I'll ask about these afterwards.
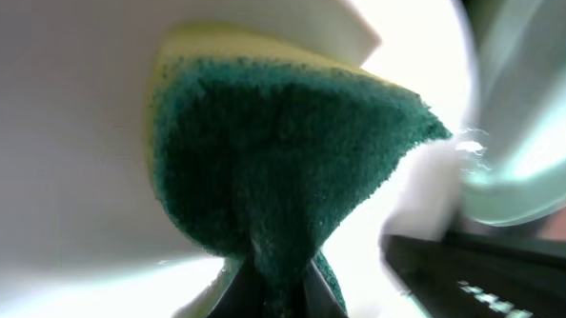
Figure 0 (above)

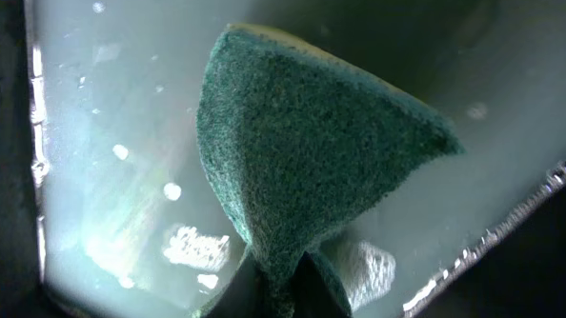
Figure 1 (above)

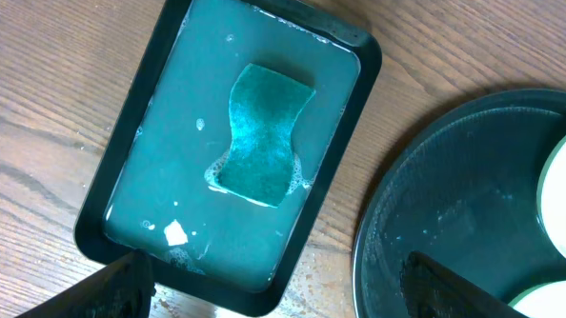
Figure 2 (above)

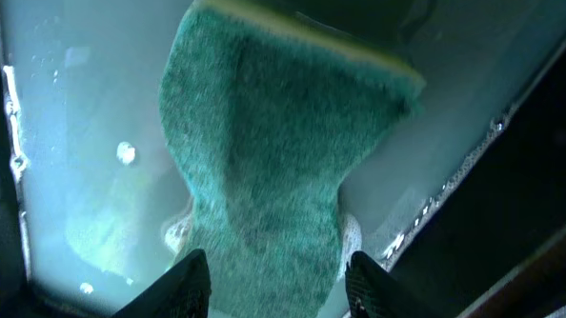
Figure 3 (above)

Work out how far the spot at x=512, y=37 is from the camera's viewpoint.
About 89 mm.

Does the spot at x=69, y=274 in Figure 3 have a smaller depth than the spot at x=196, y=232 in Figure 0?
No.

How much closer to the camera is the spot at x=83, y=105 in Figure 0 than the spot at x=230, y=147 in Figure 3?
24 mm.

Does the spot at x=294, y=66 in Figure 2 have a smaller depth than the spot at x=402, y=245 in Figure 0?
No.

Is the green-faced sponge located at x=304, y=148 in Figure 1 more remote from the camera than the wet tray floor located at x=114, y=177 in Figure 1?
No.

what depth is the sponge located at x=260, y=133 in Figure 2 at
About 273 mm.

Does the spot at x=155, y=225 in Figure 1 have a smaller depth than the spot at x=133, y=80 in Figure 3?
No.

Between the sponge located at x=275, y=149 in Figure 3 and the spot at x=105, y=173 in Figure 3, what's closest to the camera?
The sponge located at x=275, y=149 in Figure 3.

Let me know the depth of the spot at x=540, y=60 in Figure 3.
About 90 mm.

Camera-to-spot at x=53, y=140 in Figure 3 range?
About 127 mm.

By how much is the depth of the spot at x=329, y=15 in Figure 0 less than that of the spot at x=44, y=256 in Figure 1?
80 mm.

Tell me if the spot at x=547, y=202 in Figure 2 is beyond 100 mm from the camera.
Yes.

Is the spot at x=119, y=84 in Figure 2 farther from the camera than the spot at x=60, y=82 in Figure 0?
Yes.

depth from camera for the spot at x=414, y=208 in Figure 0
About 130 mm.

